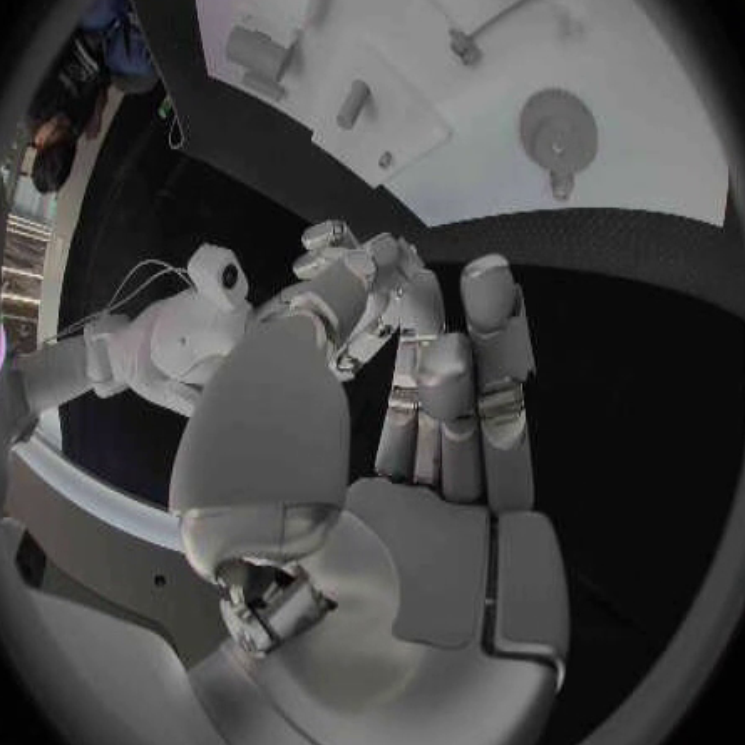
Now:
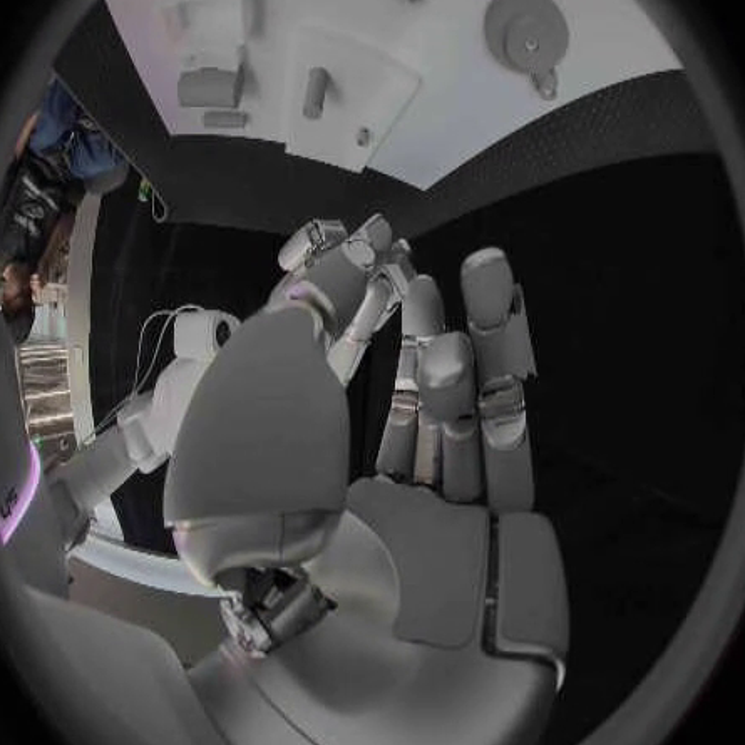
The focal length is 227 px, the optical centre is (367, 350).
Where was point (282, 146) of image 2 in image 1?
[309, 132]
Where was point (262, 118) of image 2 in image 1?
[298, 99]
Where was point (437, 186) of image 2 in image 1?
[441, 228]
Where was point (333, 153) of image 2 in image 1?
[354, 161]
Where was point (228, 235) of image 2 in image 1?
[235, 184]
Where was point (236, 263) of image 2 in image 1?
[235, 215]
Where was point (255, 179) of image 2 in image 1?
[275, 150]
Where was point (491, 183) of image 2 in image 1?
[490, 246]
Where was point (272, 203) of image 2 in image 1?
[285, 177]
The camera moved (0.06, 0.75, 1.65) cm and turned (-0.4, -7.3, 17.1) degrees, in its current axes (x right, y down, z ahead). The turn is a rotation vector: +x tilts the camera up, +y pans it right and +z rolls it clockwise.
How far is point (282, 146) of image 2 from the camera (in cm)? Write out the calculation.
In image 1: (309, 132)
Lens distortion: too large to triangulate
Depth by eye ≈ 24.3 cm
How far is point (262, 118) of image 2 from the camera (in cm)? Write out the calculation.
In image 1: (298, 99)
Lens distortion: too large to triangulate
Depth by eye ≈ 18.5 cm
